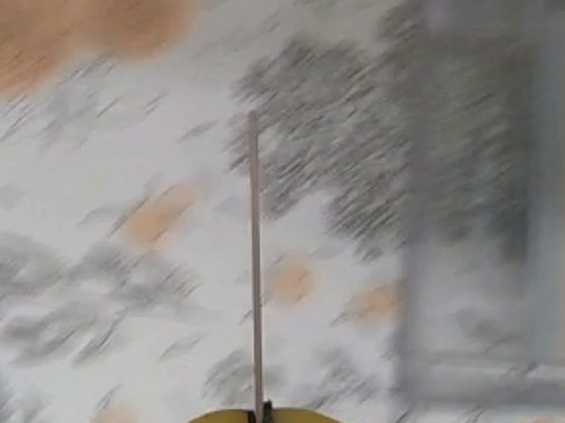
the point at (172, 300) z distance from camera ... 237 millimeters
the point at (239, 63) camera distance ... 242 millimeters
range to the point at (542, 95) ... 253 millimeters
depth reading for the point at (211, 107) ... 241 millimeters
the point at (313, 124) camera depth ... 244 millimeters
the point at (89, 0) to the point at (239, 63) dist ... 52 millimeters
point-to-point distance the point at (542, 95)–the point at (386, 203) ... 63 millimeters
